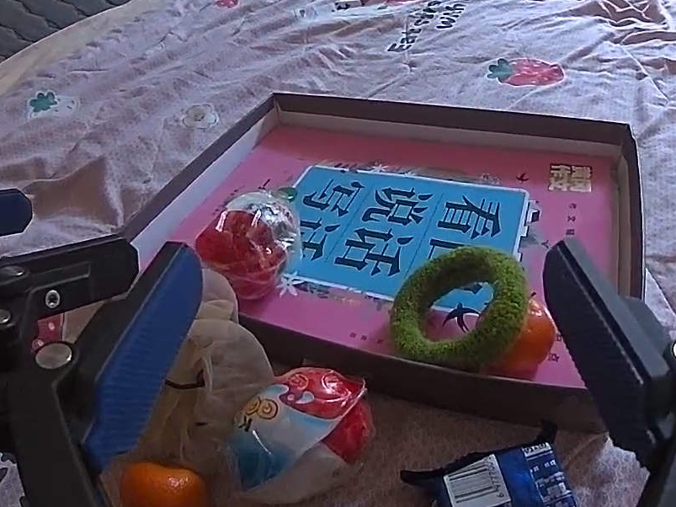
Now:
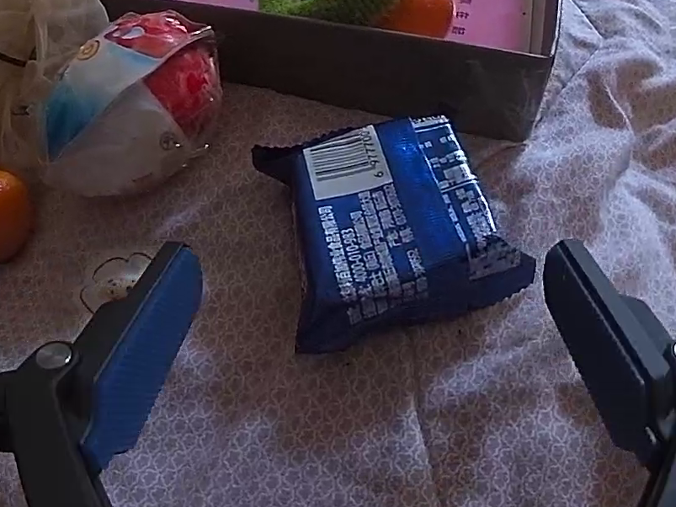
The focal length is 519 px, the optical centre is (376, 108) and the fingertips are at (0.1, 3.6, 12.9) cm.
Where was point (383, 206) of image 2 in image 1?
out of view
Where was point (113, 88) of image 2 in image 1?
[298, 449]
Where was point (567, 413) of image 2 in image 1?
out of view
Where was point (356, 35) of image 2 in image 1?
[479, 380]
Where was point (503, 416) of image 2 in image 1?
out of view
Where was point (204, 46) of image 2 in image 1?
[362, 400]
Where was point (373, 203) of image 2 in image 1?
out of view
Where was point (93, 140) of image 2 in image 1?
[282, 479]
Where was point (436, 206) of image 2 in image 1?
out of view
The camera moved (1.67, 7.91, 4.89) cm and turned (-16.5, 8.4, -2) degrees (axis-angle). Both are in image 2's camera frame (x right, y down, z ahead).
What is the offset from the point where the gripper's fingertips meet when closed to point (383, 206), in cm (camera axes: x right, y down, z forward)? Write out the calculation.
In image 1: out of view, so can't triangulate
Depth by eye ≈ 13.6 cm
Right of the camera = (x − centre x) × depth ÷ focal length = (383 − 376) × 13.6 ÷ 519 = 0.2 cm
Down from the camera = (y − centre y) × depth ÷ focal length = (206 − 108) × 13.6 ÷ 519 = 2.6 cm
Offset = (right, down, depth) − fingertips = (0.2, 2.6, 13.6) − (0.1, 3.6, 12.9) = (0.1, -1.0, 0.7) cm
Would closing now pinch that exact spot? maybe
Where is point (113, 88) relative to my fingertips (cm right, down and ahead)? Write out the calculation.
In image 1: (298, 449)
Lens distortion: too large to triangulate
Depth by eye ≈ 13.2 cm
Right of the camera ≈ -7.4 cm
Down from the camera ≈ -0.6 cm
Offset = (right, down, depth) − fingertips = (-7.4, -0.6, 13.2) − (0.1, 3.6, 12.9) = (-7.5, -4.2, 0.3) cm
Would closing now pinch that exact spot? no
